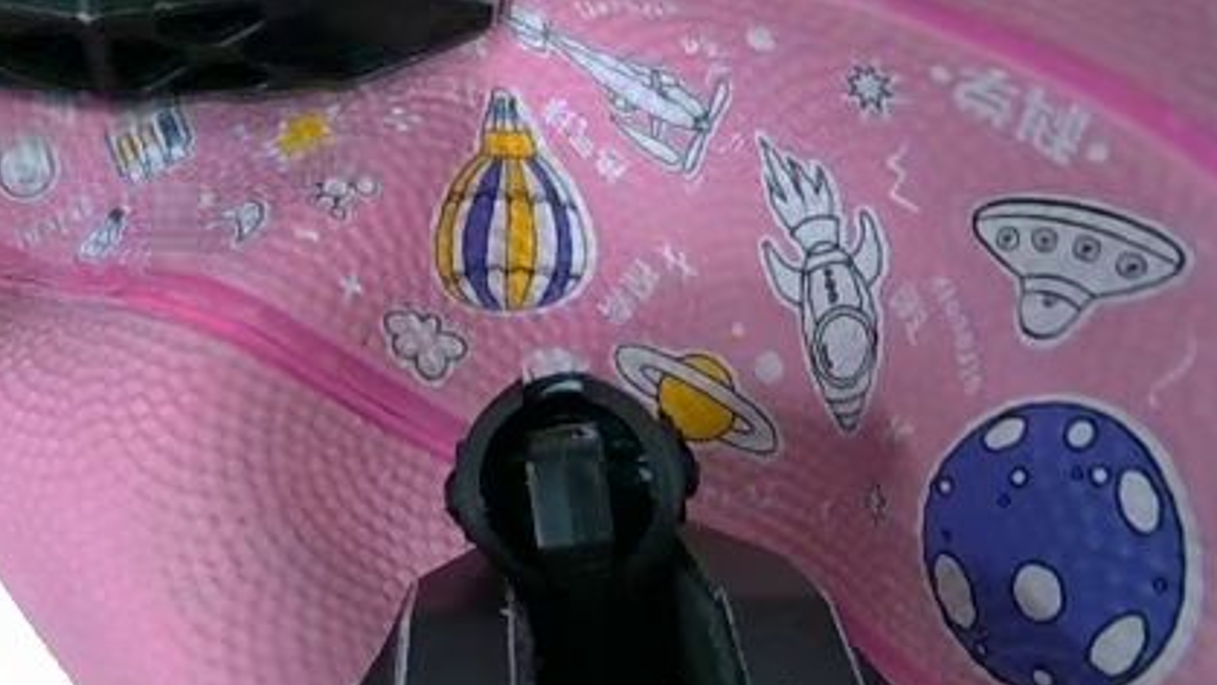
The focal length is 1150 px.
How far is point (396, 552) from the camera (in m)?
0.119
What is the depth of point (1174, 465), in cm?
8.3
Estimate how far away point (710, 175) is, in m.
0.107
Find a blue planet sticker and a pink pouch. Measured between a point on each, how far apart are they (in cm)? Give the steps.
Blue planet sticker: pixel (1052, 521), depth: about 9.1 cm
Pink pouch: pixel (951, 152), depth: about 9.1 cm
Offset across the image: about 3.1 cm
Depth offset = 9.1 - 9.1 = 0.0 cm
Total distance = sqrt(offset across the image^2 + depth offset^2) = sqrt(3.1^2 + 0.0^2) = 3.1 cm
